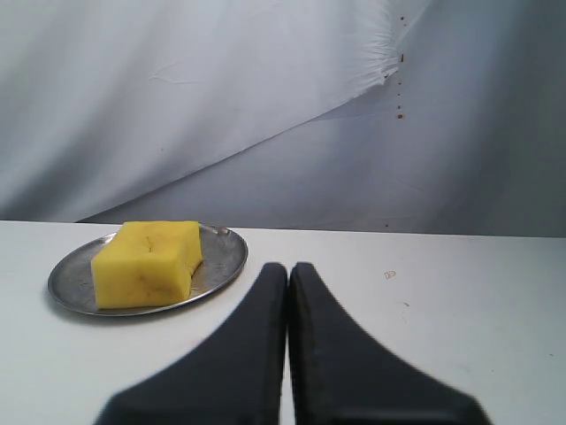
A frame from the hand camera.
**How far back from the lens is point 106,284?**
52.0 centimetres

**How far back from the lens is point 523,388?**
39.4 centimetres

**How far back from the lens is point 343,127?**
92.2 centimetres

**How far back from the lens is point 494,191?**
92.2 centimetres

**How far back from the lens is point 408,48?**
85.6 centimetres

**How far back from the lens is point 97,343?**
47.0 centimetres

